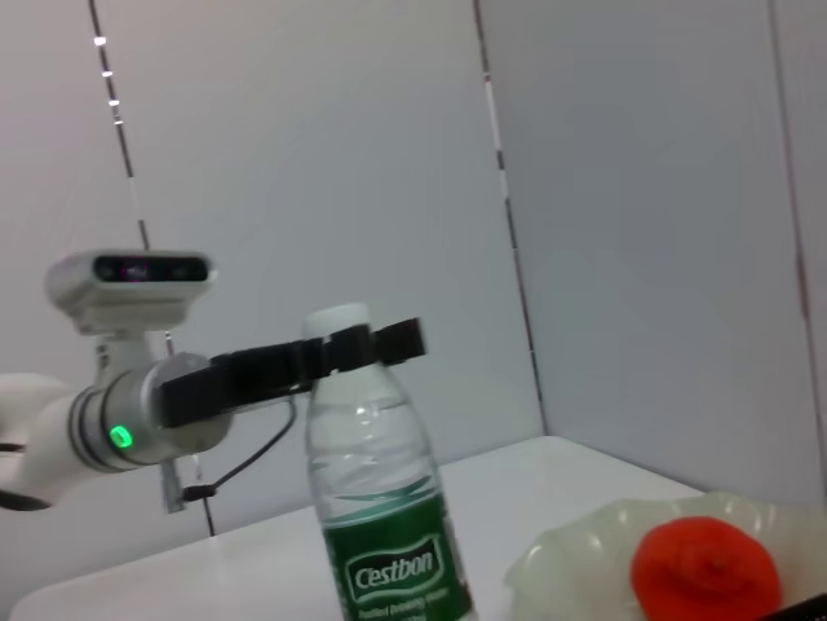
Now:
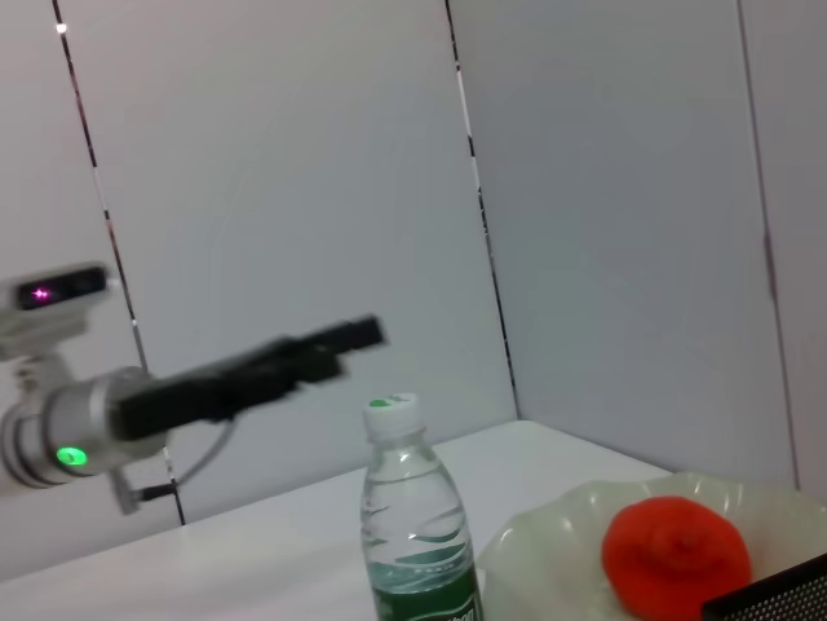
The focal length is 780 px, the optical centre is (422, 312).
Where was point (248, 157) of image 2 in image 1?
[280, 169]
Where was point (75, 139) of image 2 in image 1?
[112, 150]
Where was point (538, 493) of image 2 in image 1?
[564, 509]
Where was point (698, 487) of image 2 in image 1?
[729, 507]
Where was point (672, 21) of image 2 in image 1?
[706, 38]
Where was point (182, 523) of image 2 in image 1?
[212, 534]
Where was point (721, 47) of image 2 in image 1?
[756, 65]
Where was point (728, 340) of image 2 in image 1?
[760, 359]
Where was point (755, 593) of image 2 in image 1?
[789, 619]
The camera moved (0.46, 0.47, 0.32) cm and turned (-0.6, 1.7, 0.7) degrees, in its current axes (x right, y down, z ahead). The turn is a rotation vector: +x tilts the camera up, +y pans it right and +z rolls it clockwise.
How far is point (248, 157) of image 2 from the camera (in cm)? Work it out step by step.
In image 1: (280, 169)
Lens distortion: small
Without the rotation = (280, 169) rotated by (0.6, -1.7, -0.7) degrees = (254, 162)
Parallax in x = 254 - 248 = 6 px, too small to triangulate
Estimated depth: about 82.8 cm
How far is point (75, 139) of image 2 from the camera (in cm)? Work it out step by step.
In image 1: (112, 150)
Lens distortion: small
Without the rotation = (112, 150) rotated by (0.6, -1.7, -0.7) degrees = (82, 143)
Parallax in x = 82 - 75 = 7 px, too small to triangulate
Estimated depth: about 76.9 cm
